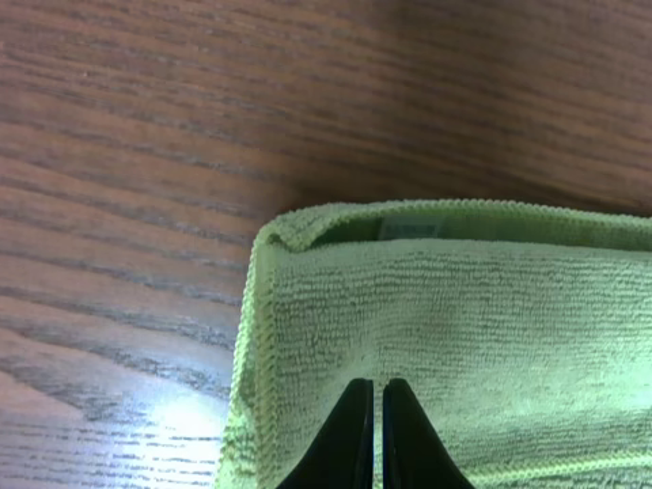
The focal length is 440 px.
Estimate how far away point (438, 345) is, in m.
0.140
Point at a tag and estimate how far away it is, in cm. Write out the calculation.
Pixel: (401, 226)
Opposite edges: (381, 228), (439, 228)
Size in the image = 439 - 381 = 58 px
Actual size ≈ 2.0 cm
Depth = focal length * actual size / size in the image = 440 * 2.0 / 58 = 15.2 cm
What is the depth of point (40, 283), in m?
0.134
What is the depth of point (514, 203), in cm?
15.5
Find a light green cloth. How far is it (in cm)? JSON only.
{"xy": [591, 334], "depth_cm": 15.0}
